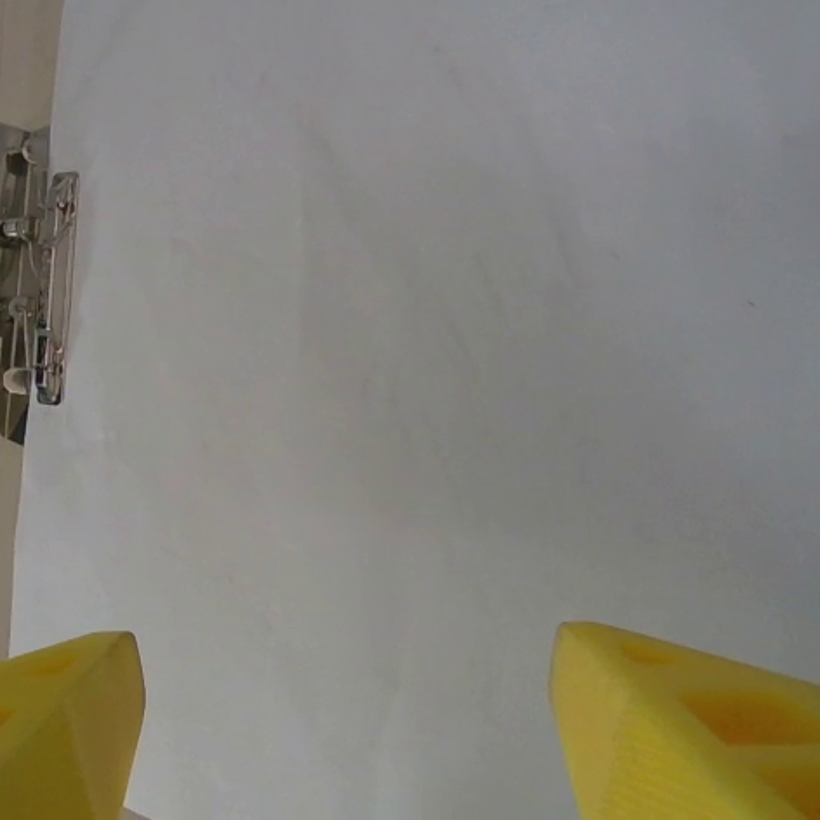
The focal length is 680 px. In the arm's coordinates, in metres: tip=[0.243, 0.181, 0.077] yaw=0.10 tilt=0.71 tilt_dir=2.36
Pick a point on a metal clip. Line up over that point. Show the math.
Metal clip: pixel (26, 237)
Where the gripper would land: (483, 586)
Offset right in the picture ≈ -0.143 m
Offset up in the picture ≈ 0.103 m
Picture right, in the arm's axes = (cos(yaw), sin(yaw)) = (cos(0.10), sin(0.10)) = (0.995, 0.100)
Picture up, in the arm's axes = (-sin(yaw), cos(yaw)) = (-0.100, 0.995)
Move = offset right × picture right + offset up × picture up = -0.143 × (0.995, 0.100) + 0.103 × (-0.100, 0.995) = (-0.153, 0.088) m
Target = tip + move = (0.243, 0.181) + (-0.153, 0.088) = (0.090, 0.269) m
Length of the move = √((-0.153)² + 0.088²) = 0.177 m
Already lined up (within 0.02 m)? 0.177 ≥ 0.02, so no
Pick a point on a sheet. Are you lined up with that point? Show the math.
Sheet: pixel (485, 320)
Where the gripper would land: (483, 586)
Offset right in the picture ≈ 0.004 m
Offset up in the picture ≈ 0.058 m
Picture right, in the arm's axes = (cos(yaw), sin(yaw)) = (cos(0.10), sin(0.10)) = (0.995, 0.100)
Picture up, in the arm's axes = (-sin(yaw), cos(yaw)) = (-0.100, 0.995)
Move = offset right × picture right + offset up × picture up = 0.004 × (0.995, 0.100) + 0.058 × (-0.100, 0.995) = (-0.002, 0.058) m
Target = tip + move = (0.243, 0.181) + (-0.002, 0.058) = (0.241, 0.239) m
Length of the move = √((-0.002)² + 0.058²) = 0.058 m
Lined up (within 0.02 m)? 0.058 ≥ 0.02, so no
